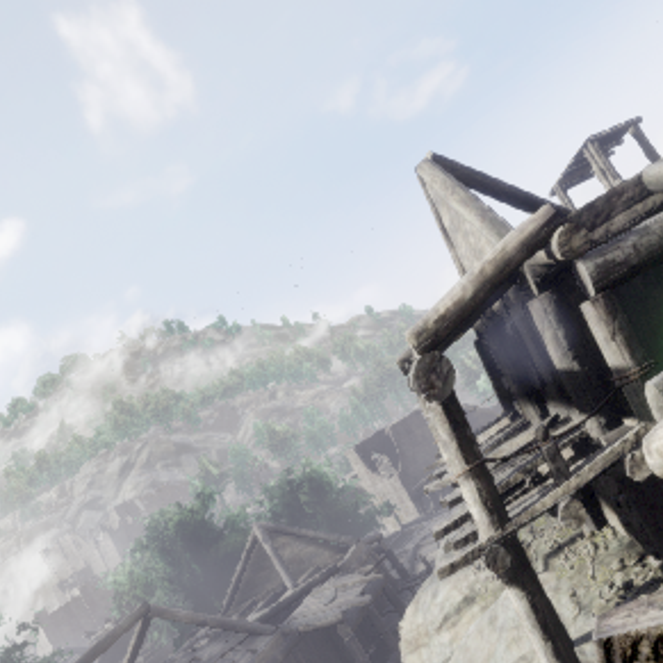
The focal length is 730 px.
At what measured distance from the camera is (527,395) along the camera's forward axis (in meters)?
15.0

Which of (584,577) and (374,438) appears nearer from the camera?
(584,577)

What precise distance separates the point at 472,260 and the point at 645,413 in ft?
27.3

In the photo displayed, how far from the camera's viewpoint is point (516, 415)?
17.1m

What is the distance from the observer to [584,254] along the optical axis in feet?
28.7

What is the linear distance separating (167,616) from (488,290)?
2273 centimetres

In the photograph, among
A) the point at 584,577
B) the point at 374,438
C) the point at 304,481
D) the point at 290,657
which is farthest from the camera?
the point at 374,438

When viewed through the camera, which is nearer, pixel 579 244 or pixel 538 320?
pixel 579 244

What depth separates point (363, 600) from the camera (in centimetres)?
2586

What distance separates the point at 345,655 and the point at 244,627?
14.6 feet

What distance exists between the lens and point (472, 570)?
691 inches

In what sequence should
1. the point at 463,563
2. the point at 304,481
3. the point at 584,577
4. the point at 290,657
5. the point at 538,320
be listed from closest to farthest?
1. the point at 463,563
2. the point at 538,320
3. the point at 584,577
4. the point at 290,657
5. the point at 304,481

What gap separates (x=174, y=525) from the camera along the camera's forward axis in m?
46.2

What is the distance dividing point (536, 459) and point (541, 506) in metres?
2.61

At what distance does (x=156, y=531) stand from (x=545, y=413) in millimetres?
34679

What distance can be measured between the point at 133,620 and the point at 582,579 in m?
19.1

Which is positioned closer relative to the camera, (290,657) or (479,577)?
(479,577)

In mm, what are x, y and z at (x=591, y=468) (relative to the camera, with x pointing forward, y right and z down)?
(8445, 3122, 1641)

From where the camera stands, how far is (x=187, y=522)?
46.1 m

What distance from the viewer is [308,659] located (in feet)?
86.9

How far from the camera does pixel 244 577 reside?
3701 cm

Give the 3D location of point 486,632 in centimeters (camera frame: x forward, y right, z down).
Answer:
(1394, 307, 587)

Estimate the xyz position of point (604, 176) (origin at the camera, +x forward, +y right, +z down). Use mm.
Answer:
(25702, 9988, -5567)
